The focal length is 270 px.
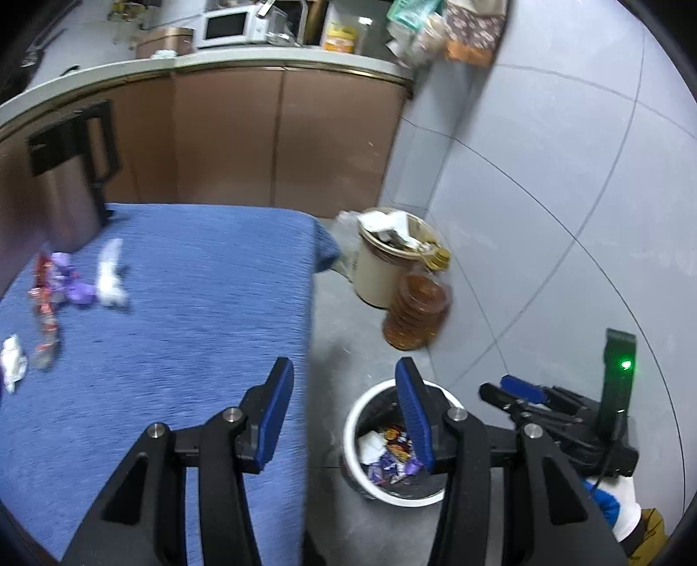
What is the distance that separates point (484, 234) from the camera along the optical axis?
1.960ft

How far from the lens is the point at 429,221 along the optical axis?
91.9 centimetres

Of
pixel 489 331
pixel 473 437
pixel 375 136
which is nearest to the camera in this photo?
pixel 473 437

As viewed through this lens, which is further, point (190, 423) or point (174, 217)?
point (174, 217)

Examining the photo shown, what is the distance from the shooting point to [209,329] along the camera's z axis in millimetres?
253

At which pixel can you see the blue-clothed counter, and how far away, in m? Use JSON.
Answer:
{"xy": [196, 304], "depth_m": 0.271}

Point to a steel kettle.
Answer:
(65, 187)

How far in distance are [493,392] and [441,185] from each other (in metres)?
0.785

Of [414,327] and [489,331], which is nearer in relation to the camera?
[489,331]

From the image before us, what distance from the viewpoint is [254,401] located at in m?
0.085

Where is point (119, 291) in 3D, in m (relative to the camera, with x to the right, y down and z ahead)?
(-0.269, -0.001, 0.234)

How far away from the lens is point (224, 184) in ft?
3.221

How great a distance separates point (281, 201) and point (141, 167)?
0.603 m

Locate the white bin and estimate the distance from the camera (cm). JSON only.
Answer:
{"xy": [353, 440], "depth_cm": 38.3}

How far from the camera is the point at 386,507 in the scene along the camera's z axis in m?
0.492

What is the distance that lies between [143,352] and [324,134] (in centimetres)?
93.3

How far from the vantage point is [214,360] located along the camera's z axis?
0.230 metres

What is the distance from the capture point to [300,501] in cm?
16.6

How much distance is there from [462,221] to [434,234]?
0.478 ft

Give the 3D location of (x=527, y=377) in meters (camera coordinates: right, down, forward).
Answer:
(0.359, 0.166, 0.417)
